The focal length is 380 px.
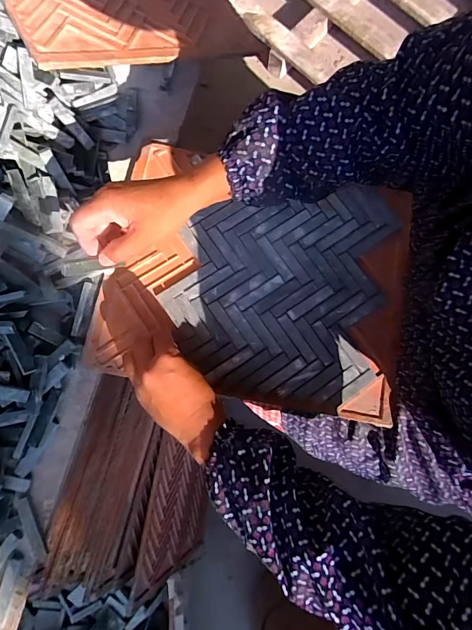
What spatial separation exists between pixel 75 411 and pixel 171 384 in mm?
140

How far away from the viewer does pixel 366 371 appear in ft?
1.436

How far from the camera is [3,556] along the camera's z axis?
1.255ft

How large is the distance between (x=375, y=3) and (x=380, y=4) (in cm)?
1.4

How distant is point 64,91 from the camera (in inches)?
18.05

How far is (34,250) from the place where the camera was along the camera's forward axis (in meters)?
0.407

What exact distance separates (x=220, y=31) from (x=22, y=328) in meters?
0.439

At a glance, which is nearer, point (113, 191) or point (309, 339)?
point (113, 191)

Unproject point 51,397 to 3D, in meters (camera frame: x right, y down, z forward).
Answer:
(-0.201, 0.090, 0.418)

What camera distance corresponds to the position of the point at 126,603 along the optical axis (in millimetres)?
699

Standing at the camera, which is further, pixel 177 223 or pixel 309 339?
pixel 309 339

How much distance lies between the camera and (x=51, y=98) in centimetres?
42.2

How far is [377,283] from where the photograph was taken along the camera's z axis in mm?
465

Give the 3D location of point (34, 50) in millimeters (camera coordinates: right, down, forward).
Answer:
(-199, -260, 377)

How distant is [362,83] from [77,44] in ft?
0.971

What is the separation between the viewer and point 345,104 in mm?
324

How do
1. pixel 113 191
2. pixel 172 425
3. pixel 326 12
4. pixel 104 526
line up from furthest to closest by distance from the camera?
pixel 326 12
pixel 104 526
pixel 172 425
pixel 113 191

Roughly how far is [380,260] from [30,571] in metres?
0.512

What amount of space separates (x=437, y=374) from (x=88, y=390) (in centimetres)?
35.6

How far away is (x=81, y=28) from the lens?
1.350 feet

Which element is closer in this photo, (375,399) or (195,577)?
(375,399)

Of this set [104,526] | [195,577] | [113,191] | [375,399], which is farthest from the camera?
[195,577]

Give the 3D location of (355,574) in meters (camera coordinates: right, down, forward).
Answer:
(0.089, 0.194, 0.286)
